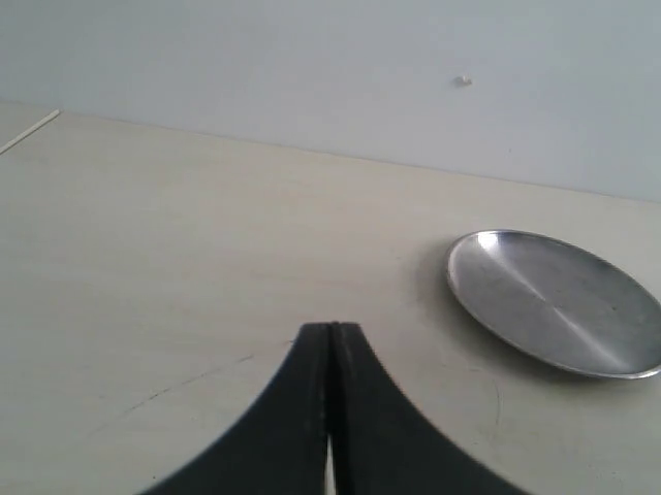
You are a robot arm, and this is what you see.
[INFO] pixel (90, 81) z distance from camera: 0.663 m
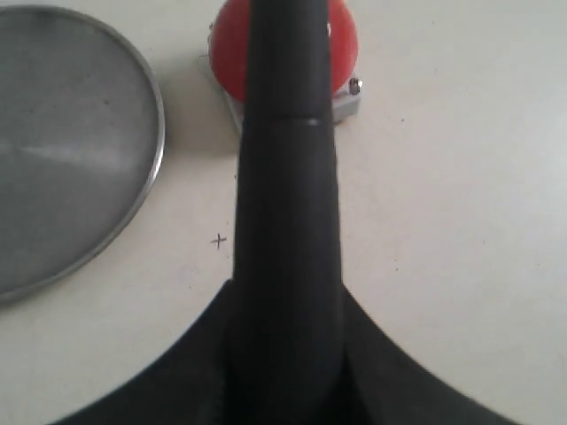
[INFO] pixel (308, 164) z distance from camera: 0.074 m
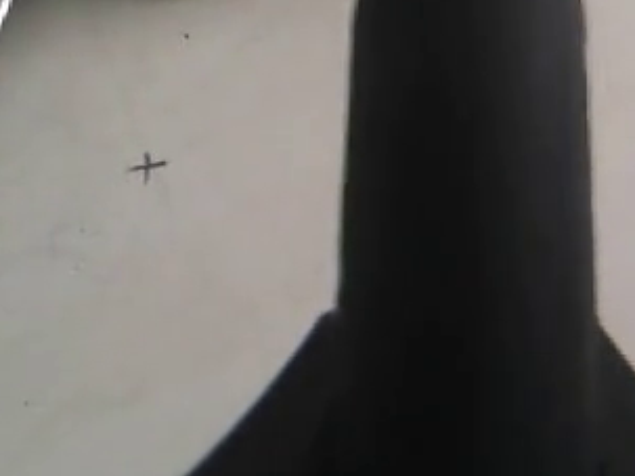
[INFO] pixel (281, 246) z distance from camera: 0.288 m
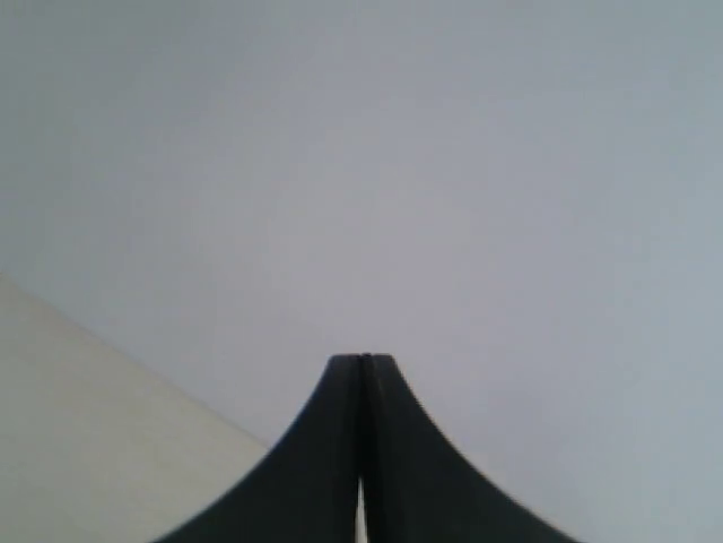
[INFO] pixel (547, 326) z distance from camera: 0.587 m
